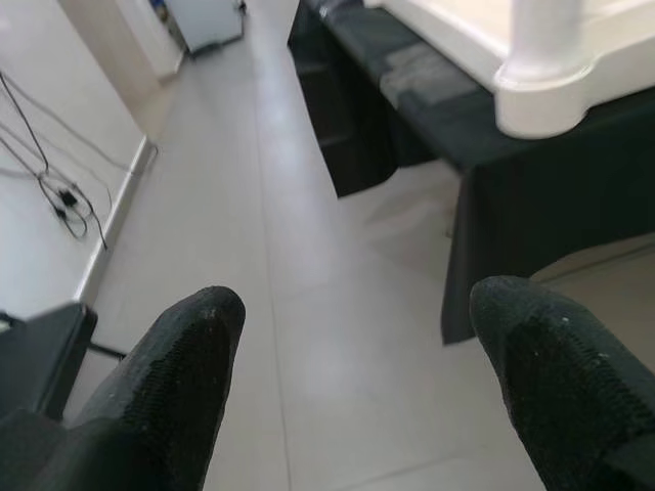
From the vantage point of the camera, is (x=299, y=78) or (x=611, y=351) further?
(x=299, y=78)

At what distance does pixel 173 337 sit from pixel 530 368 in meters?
0.065

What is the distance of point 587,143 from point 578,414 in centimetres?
25.5

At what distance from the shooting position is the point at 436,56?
43.8 centimetres

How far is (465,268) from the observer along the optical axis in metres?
0.281

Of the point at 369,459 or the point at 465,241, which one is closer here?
the point at 465,241

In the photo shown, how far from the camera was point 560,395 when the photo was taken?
69 millimetres

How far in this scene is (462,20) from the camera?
39.9cm

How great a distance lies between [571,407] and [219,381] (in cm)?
6.3

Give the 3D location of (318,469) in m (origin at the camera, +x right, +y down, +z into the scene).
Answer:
(-0.027, 0.463, 0.864)

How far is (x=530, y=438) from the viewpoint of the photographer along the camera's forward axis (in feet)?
0.252

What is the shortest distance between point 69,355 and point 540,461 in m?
0.948

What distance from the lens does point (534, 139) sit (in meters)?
0.287

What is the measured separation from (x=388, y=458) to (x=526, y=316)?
875 millimetres

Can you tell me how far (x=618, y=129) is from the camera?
0.268 m

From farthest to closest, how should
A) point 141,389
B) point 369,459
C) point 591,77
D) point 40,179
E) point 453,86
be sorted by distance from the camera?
point 40,179, point 369,459, point 453,86, point 591,77, point 141,389

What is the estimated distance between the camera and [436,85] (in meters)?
0.388

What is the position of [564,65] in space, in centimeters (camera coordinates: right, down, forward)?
(14.4, -11.2, 25.7)

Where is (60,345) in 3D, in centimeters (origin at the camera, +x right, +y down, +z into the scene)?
(-54.2, 19.8, 83.0)

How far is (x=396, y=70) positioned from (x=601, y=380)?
0.432 metres

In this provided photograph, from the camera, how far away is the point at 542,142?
0.281 metres

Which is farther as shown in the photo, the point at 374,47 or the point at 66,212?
the point at 66,212

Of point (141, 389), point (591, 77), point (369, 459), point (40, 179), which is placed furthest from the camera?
point (40, 179)
